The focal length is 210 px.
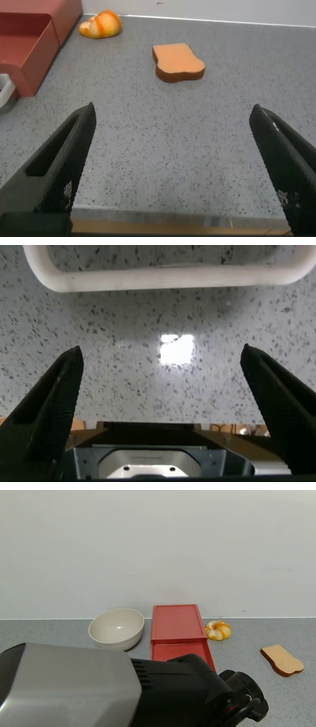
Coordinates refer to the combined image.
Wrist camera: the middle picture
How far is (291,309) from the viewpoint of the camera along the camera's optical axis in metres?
0.154

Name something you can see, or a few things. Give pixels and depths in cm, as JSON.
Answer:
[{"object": "white loop handle", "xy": [169, 272], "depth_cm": 11.0}]

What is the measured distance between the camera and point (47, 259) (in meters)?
0.110

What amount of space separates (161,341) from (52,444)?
0.349 feet

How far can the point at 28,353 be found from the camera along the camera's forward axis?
162 mm

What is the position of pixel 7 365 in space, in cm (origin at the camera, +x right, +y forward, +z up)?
(-12.3, 16.6, -0.2)

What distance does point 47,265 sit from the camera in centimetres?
10.8

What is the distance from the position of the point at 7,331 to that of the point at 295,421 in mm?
186

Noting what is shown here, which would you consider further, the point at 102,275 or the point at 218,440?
the point at 218,440

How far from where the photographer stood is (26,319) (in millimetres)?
149

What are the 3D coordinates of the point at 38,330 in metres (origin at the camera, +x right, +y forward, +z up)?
(-0.090, 0.154, 0.025)

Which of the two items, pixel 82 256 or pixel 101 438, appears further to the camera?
pixel 101 438

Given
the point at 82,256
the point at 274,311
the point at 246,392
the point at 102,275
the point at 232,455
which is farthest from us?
the point at 232,455

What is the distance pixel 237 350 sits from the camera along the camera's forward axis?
168 mm

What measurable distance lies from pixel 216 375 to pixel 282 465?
190mm

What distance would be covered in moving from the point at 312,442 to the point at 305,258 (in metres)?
0.089

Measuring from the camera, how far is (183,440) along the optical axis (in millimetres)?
299

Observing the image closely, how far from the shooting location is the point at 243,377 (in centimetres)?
17.9
